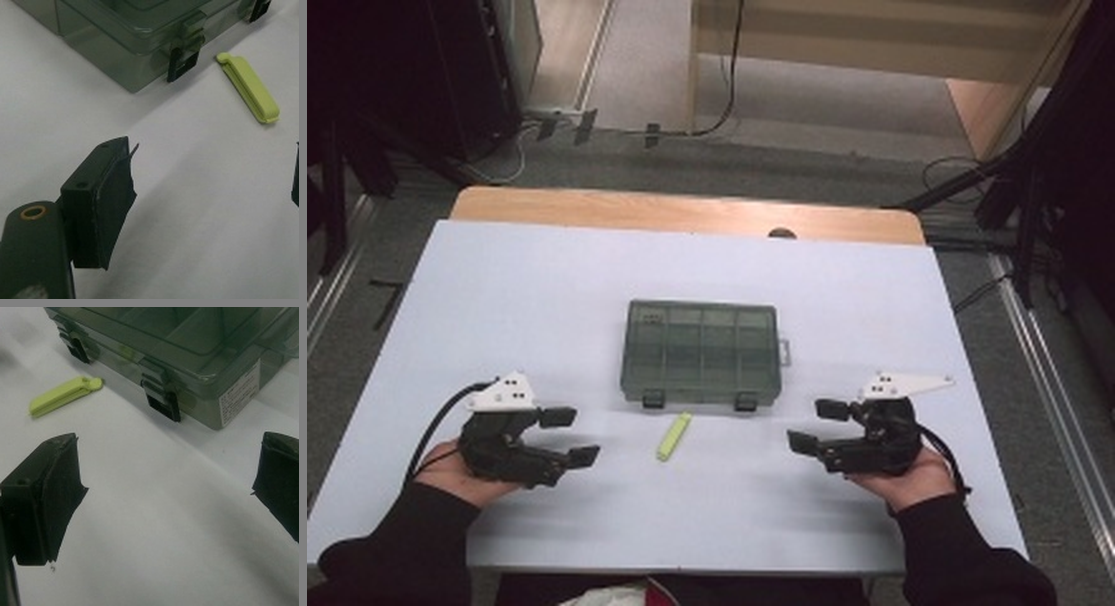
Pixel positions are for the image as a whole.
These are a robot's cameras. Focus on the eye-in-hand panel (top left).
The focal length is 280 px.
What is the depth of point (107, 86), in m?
0.170
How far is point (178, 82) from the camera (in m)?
0.187
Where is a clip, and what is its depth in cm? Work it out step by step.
Position in the image: (248, 87)
Endpoints: (239, 92), (259, 78)
Apparent size = sqrt((259 - 239)**2 + (92 - 78)**2) = 24 px
Real size ~ 1.6 cm
Distance = focal length * real size / apparent size = 280 * 1.6 / 24 = 18.7 cm
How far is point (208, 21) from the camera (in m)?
0.182
